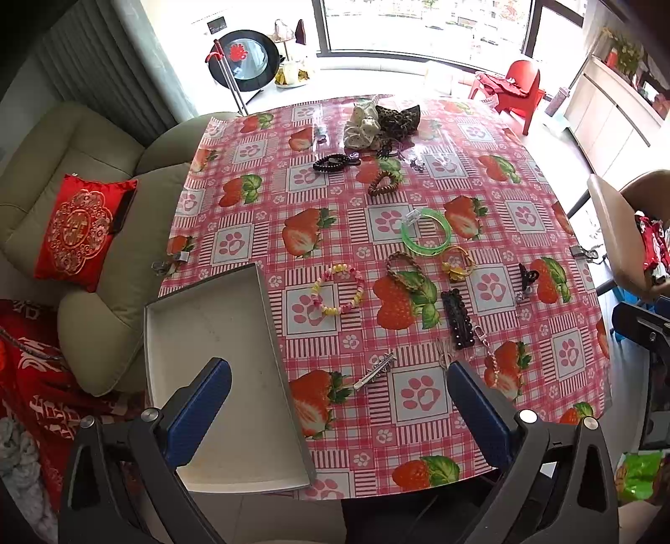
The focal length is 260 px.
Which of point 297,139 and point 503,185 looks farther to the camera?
point 297,139

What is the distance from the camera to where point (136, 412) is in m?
0.69

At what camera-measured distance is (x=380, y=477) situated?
0.25 m

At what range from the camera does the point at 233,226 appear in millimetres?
412

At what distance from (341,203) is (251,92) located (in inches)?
76.44

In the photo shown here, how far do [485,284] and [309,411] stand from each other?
0.29 m

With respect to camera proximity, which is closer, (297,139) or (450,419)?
(450,419)

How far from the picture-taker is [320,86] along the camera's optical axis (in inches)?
65.00

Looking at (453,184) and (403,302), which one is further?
(453,184)

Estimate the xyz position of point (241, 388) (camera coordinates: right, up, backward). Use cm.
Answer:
(-12.7, -13.6, -30.5)

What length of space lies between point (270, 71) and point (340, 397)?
182.4 cm

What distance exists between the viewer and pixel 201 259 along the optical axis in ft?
1.30

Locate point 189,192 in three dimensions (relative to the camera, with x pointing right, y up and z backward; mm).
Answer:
(-311, 197, -455)

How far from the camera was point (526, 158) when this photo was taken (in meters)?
0.42

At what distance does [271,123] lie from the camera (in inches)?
20.82

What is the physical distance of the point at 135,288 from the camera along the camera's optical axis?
526 millimetres

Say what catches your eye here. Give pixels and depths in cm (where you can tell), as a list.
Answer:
- green bangle (426, 232)
- pastel bead bracelet (338, 290)
- yellow bracelet (457, 264)
- pink strawberry cloth (419, 444): 26.3 cm
- braided bracelet (405, 270)
- black beaded clip (457, 320): 30.9 cm

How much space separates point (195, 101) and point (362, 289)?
1140mm
